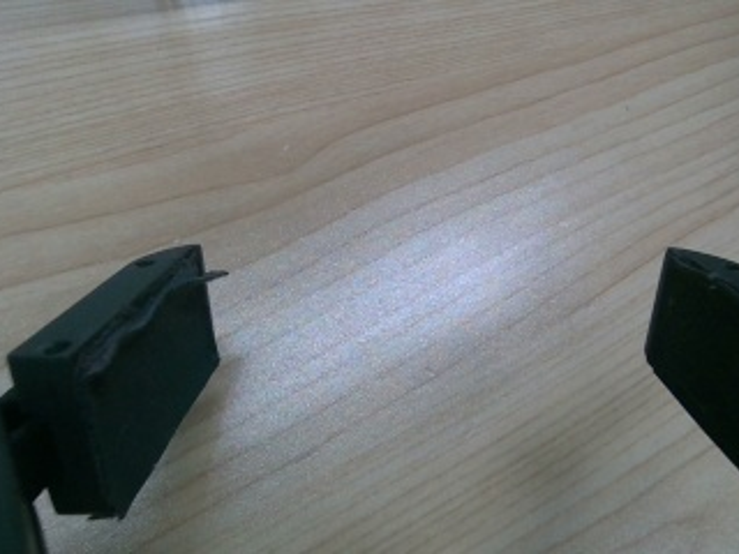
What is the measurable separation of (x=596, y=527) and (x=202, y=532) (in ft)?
0.270

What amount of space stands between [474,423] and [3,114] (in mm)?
141

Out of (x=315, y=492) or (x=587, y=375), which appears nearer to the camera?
(x=315, y=492)

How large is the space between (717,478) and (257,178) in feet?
0.450

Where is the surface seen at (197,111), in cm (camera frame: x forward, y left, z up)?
(14.2, 4.8, 4.6)

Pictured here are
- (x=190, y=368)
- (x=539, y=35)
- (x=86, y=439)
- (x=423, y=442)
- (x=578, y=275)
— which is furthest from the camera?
(x=539, y=35)

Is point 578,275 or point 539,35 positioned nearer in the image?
point 578,275

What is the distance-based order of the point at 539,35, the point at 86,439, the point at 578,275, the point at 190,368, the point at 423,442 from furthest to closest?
the point at 539,35, the point at 578,275, the point at 423,442, the point at 190,368, the point at 86,439

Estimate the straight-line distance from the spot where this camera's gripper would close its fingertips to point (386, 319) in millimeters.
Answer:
19

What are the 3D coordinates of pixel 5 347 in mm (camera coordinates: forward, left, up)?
(107, 75, -15)

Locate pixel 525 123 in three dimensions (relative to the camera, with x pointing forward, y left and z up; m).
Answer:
(0.160, -0.051, 0.050)

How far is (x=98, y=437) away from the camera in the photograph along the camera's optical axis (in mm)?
64

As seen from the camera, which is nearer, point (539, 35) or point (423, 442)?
point (423, 442)

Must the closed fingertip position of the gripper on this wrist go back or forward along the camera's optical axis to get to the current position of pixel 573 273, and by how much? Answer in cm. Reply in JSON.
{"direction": "forward", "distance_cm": 2.6}

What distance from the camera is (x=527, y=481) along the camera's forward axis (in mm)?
109

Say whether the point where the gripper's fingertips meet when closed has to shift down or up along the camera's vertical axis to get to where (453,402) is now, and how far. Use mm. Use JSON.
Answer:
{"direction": "down", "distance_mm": 27}

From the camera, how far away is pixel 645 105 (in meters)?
0.174

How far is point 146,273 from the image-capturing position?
8.1 cm

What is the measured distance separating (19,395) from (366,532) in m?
0.067

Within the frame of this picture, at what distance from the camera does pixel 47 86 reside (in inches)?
5.46

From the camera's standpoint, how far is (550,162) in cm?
15.4

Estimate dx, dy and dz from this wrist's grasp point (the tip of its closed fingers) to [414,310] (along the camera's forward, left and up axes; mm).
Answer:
(14, 5, -6)

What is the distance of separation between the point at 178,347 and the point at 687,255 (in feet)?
0.289

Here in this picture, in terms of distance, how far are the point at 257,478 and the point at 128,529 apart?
24mm

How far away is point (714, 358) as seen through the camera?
0.255 ft

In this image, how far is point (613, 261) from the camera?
0.459ft

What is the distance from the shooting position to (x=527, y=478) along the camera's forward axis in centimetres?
10.9
